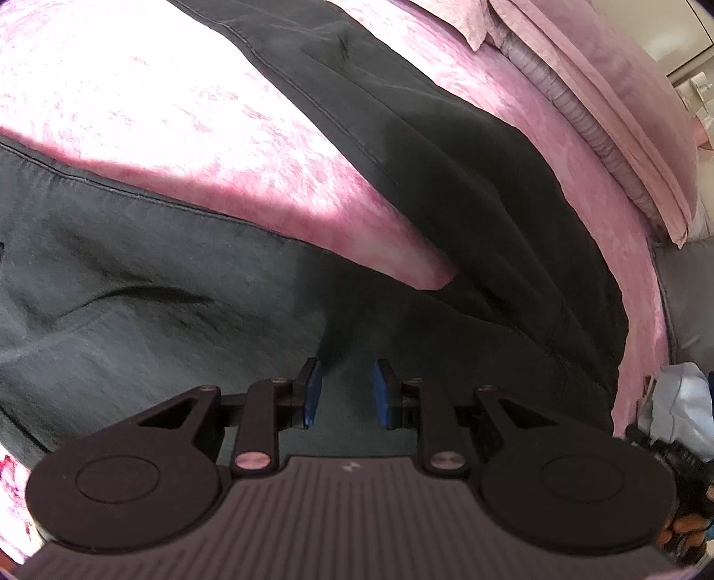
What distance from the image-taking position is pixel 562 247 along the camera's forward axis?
1.049 feet

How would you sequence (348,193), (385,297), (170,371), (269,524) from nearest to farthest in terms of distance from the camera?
(269,524)
(170,371)
(385,297)
(348,193)

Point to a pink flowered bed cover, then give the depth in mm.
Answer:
(156, 111), 199 mm

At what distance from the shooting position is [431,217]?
0.851 ft

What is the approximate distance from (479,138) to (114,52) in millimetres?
376

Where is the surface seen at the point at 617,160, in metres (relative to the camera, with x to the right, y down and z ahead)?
(0.595, -0.278, 0.528)

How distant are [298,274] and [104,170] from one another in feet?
0.503

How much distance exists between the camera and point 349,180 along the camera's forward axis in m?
0.251

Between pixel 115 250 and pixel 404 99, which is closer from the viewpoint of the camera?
pixel 115 250

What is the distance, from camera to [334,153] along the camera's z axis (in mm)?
253

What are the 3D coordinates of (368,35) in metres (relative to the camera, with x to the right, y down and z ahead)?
(0.022, -0.296, 0.315)

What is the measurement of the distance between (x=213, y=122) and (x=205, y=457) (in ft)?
0.781

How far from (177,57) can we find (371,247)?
249 millimetres

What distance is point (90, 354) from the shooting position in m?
0.133

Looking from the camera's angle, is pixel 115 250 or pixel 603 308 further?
pixel 603 308

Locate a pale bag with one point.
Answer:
[682,401]

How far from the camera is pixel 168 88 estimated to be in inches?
8.26

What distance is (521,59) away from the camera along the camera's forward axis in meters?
0.464

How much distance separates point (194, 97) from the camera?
0.217 m
